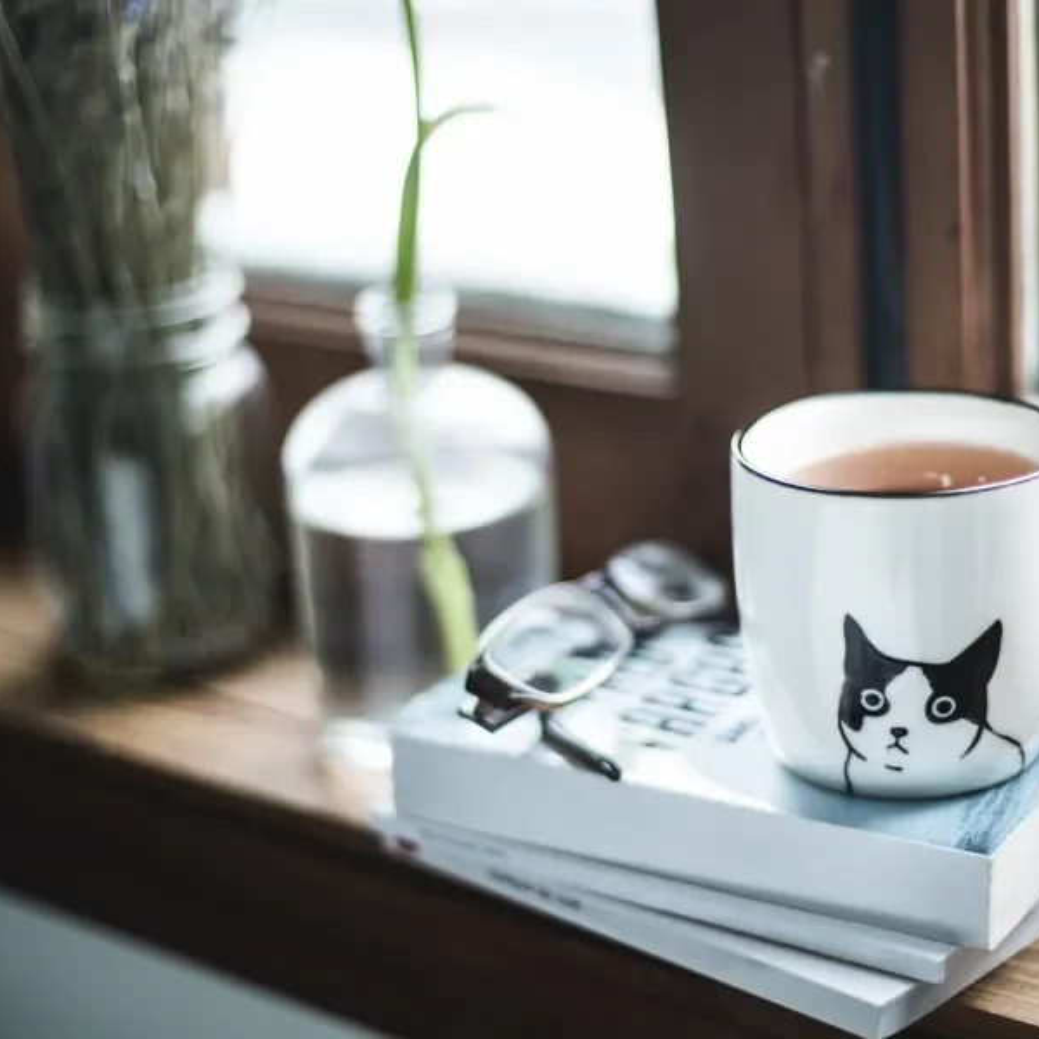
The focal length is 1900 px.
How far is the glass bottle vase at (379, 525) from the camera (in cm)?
81.2
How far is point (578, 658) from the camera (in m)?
0.725
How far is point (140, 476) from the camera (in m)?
0.865
